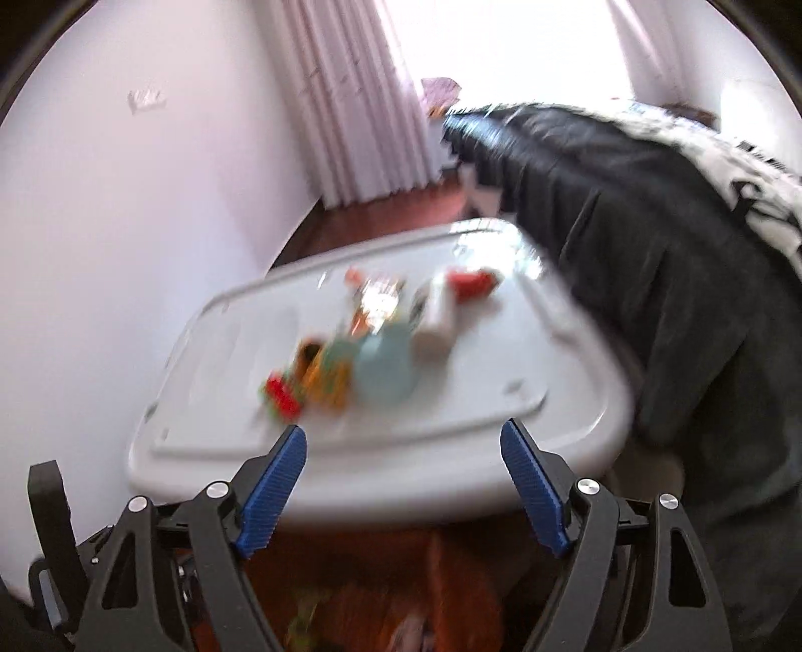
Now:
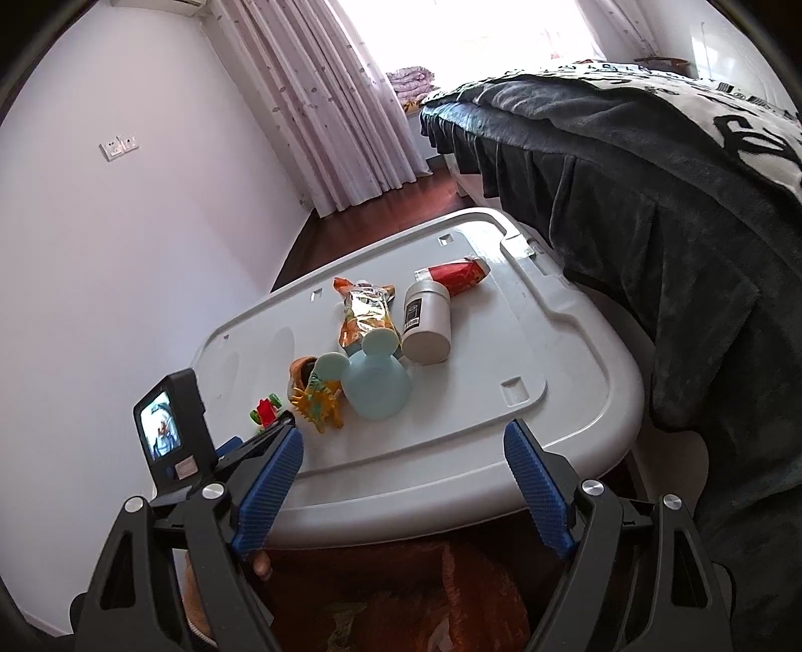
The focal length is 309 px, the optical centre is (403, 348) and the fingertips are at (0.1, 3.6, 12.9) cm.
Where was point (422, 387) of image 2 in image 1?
[426, 381]
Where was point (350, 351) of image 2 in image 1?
[361, 340]
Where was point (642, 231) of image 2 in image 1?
[649, 269]
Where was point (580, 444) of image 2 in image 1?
[571, 451]
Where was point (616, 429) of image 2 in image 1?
[605, 440]
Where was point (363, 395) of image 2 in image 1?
[370, 383]
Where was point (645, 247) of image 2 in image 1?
[650, 283]
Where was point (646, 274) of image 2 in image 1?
[647, 306]
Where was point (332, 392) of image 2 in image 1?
[339, 377]
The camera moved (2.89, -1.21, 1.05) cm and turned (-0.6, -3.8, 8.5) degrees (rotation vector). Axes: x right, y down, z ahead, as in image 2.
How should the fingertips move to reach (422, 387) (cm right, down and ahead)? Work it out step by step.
Match in image 1: (426, 381)
Lens distortion: small
Corrected for the turn = (426, 381) rotated by (0.6, 3.8, -8.5) degrees = (451, 373)
Shift in x = 451 - 422 = 29 px
Pixels from centre = 451 - 403 = 48 px
Depth = (focal length * move right - pixels from centre * move ahead) / shift = (309 * 2.89 - 48 * 1.05) / 29 = (893.01 - 50.4) / 29 = 842.61 / 29 = 29.1 cm
Right of the camera = (x - centre x) * depth / focal length = (422 - 403) * 29.1 / 309 = 1.8 cm
Down from the camera = (y - centre y) * depth / focal length = (387 - 348) * 29.1 / 309 = 3.7 cm
Offset = (right, down, depth) - fingertips = (1.8, 3.7, 29.1) - (0.1, 3.6, 12.9) = (1.7, 0.1, 16.2) cm
Would closing now pinch that exact spot? no
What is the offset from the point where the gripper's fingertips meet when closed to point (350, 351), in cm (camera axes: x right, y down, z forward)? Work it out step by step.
Match in image 1: (361, 340)
Lens distortion: small
Corrected for the turn = (361, 340) rotated by (0.6, 3.8, -8.5) degrees = (381, 342)
Shift in x = 381 - 350 = 31 px
Pixels from centre = 381 - 403 = -22 px
Depth = (focal length * move right - pixels from centre * move ahead) / shift = (309 * 2.89 - (-22) * 1.05) / 31 = (893.01 - (-23.1)) / 31 = 916.11 / 31 = 29.6 cm
Right of the camera = (x - centre x) * depth / focal length = (350 - 403) * 29.6 / 309 = -5.1 cm
Down from the camera = (y - centre y) * depth / focal length = (351 - 348) * 29.6 / 309 = 0.3 cm
Offset = (right, down, depth) - fingertips = (-5.1, 0.3, 29.6) - (0.1, 3.6, 12.9) = (-5.2, -3.3, 16.7) cm
Would closing now pinch that exact spot? no
